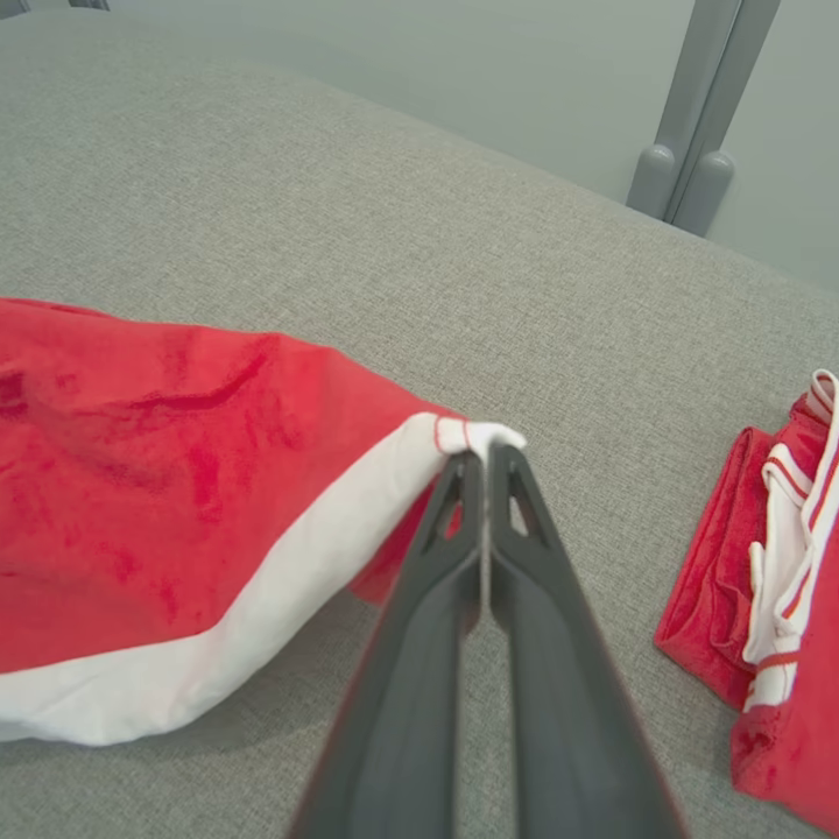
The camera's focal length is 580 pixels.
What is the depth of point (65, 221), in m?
0.327
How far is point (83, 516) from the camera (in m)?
0.179
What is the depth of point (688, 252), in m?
0.342
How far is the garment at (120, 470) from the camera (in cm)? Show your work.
Real span ≈ 13.2 cm
Opposite edges: (120, 319), (120, 740)
Apparent span = 740 − 319 = 421 px
Distance from the camera = focal length × real span ÷ apparent span = 580 × 13.2 ÷ 421 = 18.2 cm
